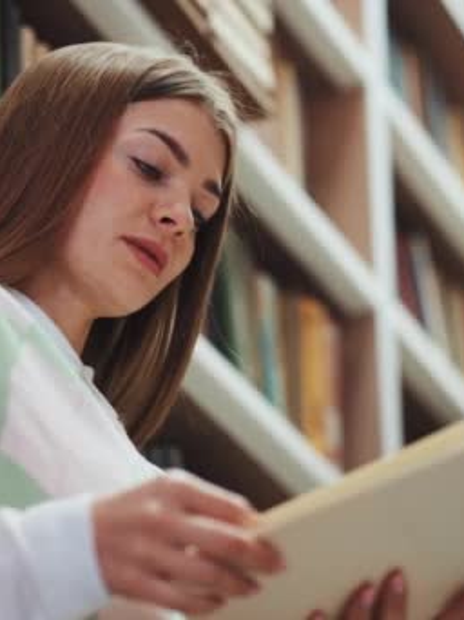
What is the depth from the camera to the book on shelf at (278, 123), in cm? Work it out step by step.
Edges: (283, 49), (283, 167)
Physical size across the line of sight: about 17.4 cm
Size in the image = 167 - 49 = 118 px
Focal length: about 1640 px
Depth = focal length * physical size / size in the image = 1640 * 17.4 / 118 = 241.8 cm
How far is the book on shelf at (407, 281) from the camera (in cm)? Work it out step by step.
Edges: (399, 230), (413, 316)
Physical size across the line of sight: about 14.9 cm
Size in the image = sqrt((413 - 399)^2 + (316 - 230)^2) = 87 px
Depth = focal length * physical size / size in the image = 1640 * 14.9 / 87 = 280.9 cm
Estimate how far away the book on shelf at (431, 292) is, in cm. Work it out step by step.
Edges: (420, 235), (442, 348)
Physical size across the line of sight: about 20.1 cm
Size in the image = sqrt((442 - 420)^2 + (348 - 235)^2) = 115 px
Depth = focal length * physical size / size in the image = 1640 * 20.1 / 115 = 286.6 cm
